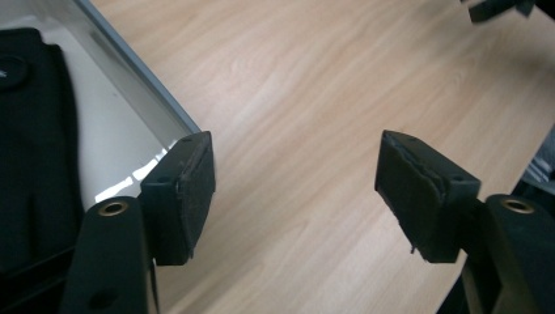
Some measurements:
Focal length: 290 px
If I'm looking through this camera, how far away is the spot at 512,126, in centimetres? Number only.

32.1

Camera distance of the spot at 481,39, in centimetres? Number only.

37.0

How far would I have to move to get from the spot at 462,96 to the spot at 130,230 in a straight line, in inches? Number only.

14.5

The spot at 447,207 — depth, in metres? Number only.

0.071

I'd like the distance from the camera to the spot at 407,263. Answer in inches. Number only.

9.5

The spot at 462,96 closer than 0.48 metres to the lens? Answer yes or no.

yes

